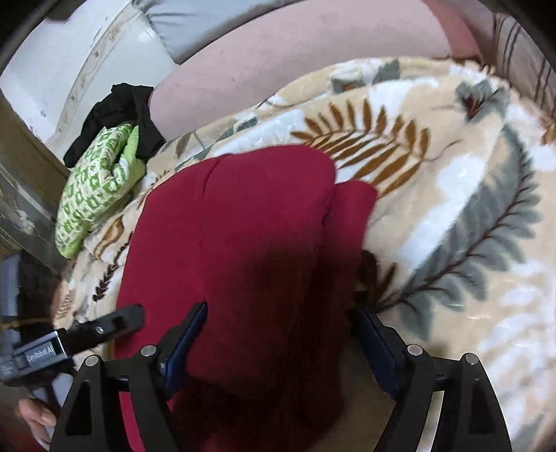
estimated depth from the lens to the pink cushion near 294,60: 281 millimeters
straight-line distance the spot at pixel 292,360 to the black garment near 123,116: 661 millimeters
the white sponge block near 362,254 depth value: Not found
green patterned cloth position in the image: 98,187
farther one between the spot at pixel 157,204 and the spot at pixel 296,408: The spot at pixel 157,204
